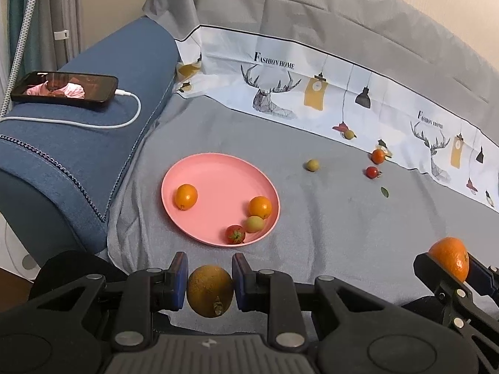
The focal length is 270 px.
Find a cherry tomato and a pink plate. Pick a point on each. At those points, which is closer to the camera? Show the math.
Cherry tomato: at (236, 233), depth ~ 40.2 cm
Pink plate: at (225, 181), depth ~ 49.6 cm
Comparison: 40.2 < 49.6
Answer: cherry tomato
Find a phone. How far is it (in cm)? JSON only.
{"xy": [80, 90], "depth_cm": 34.2}
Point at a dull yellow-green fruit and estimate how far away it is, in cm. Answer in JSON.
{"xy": [209, 291], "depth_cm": 12.7}
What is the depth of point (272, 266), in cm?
40.3
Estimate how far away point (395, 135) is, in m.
0.731
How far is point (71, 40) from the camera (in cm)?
83.9
